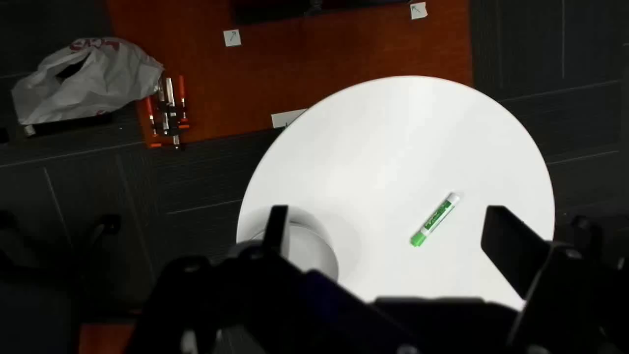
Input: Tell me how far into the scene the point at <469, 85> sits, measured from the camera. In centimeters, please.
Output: Maybe 138.8cm.
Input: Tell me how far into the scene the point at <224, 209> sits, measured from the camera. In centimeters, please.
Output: Maybe 137.5cm.
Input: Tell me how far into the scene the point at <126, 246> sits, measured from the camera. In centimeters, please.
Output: Maybe 136.0cm.
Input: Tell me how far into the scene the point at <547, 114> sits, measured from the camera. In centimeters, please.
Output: Maybe 146.0cm.
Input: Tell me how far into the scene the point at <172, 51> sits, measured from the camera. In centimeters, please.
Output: Maybe 123.3cm.
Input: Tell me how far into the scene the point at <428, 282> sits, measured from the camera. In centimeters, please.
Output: Maybe 68.6cm.
